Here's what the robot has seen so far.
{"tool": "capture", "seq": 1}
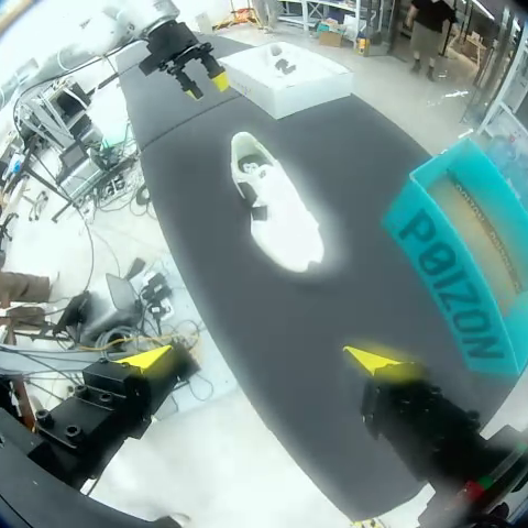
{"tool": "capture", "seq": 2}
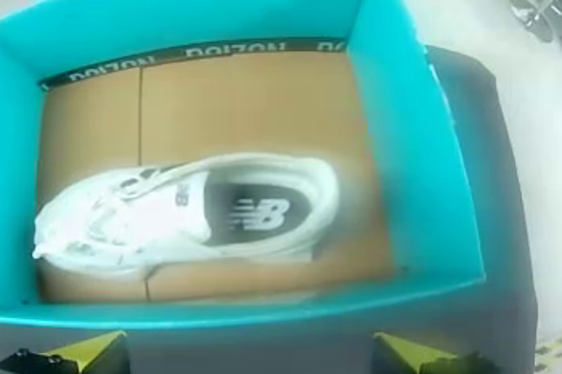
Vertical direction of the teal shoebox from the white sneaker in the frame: up
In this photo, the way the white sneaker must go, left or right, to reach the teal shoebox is right.
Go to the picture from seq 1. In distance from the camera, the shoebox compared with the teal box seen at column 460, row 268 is farther.
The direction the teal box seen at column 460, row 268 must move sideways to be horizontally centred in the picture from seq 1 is left.
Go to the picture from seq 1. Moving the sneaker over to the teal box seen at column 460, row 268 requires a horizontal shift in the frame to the right.
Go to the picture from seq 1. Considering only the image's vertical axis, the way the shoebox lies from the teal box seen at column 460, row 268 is up.
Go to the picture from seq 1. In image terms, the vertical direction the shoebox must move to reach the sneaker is down.
